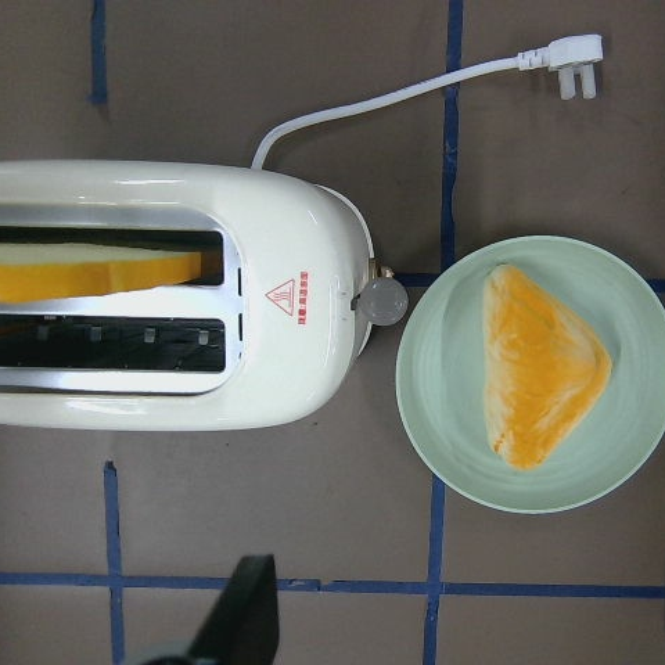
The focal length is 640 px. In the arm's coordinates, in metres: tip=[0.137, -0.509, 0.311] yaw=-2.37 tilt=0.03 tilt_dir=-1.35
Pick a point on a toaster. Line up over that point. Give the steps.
Toaster: at (155, 387)
Going straight down, the gripper lands at: (431, 377)
Offset right in the picture ≈ -0.137 m
Offset up in the picture ≈ 0.021 m
Picture right, in the arm's axes = (cos(yaw), sin(yaw)) = (cos(-2.37), sin(-2.37)) = (-0.717, -0.697)
Picture up, in the arm's axes = (-sin(yaw), cos(yaw)) = (0.697, -0.717)
Move = offset right × picture right + offset up × picture up = -0.137 × (-0.717, -0.697) + 0.021 × (0.697, -0.717) = (0.113, 0.080) m
Goal = tip + move = (0.137, -0.509) + (0.113, 0.080) = (0.250, -0.429) m
Length of the move = √(0.113² + 0.080²) = 0.138 m
Lined up before moving (within 0.02 m)? 0.138 ≥ 0.02, so no
